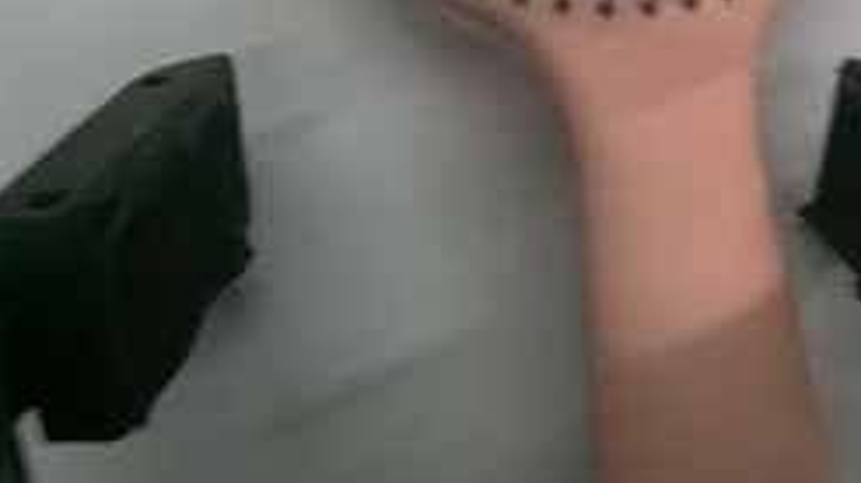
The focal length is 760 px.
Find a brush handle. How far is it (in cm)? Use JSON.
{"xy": [712, 474], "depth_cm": 8.0}
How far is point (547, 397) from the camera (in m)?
0.097
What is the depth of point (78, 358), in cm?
6.7
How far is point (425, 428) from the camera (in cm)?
9.5
